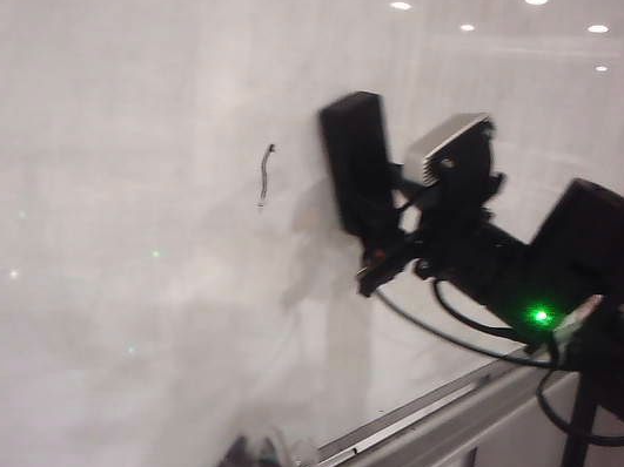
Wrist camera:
I'd like the distance from the camera to the short dark pen stroke at 263,173. Measure in inches. Digits only.
16.9

Camera distance of the eraser at 359,162 in inches? Digits only.
18.2

Looking at this photo, what's the depth of point 168,261 in inches? Digits only.
15.4

For the ledge at 445,419 and the whiteboard at 92,190, which is farther from the camera?
ledge

Check: point 315,289 nearer than 36 inches to camera?
Yes

I'd like the distance from the camera to point 169,381. Measure in inches. Digits only.
16.5

the depth at point 101,419 in inches? Digits only.
15.2

How far is point 555,342 from me, looking through this camera in inches? Digits only.
14.3

